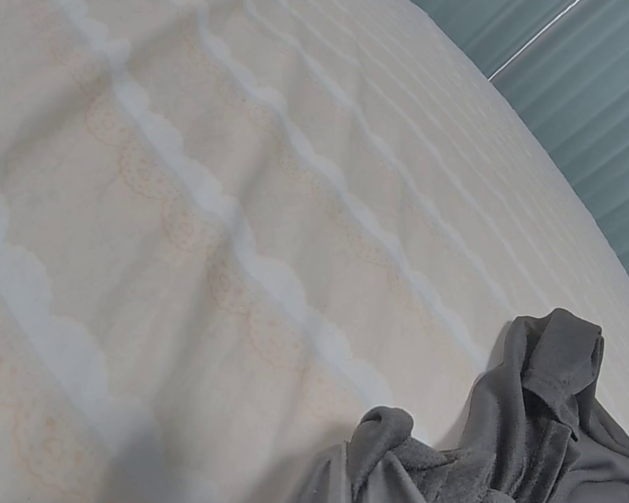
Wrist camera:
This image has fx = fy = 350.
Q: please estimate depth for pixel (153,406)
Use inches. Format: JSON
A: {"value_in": 3.6}
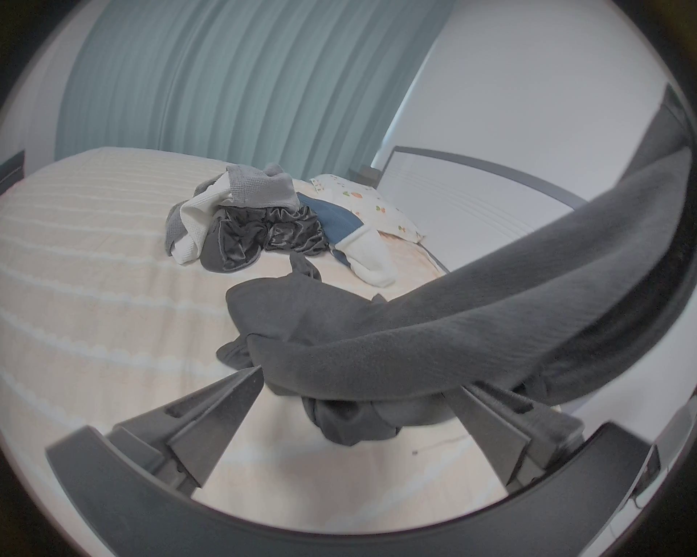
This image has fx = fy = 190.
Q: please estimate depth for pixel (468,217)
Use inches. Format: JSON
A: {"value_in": 23.4}
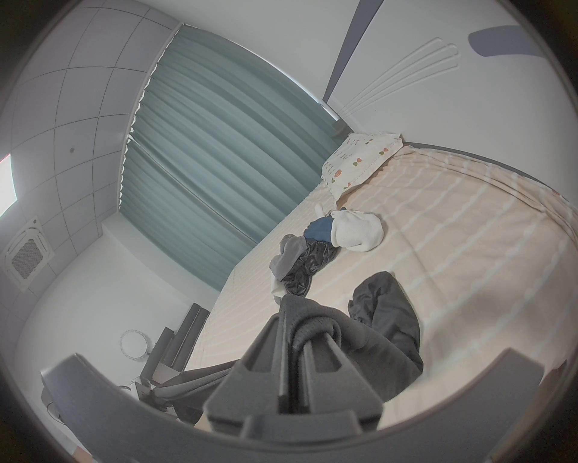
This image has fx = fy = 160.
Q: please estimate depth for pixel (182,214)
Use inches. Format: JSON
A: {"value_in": 80.2}
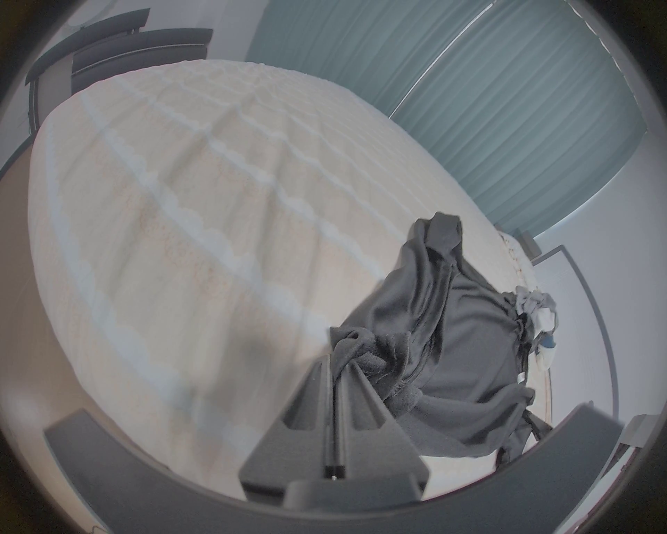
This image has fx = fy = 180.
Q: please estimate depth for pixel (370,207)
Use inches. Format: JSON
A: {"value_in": 8.2}
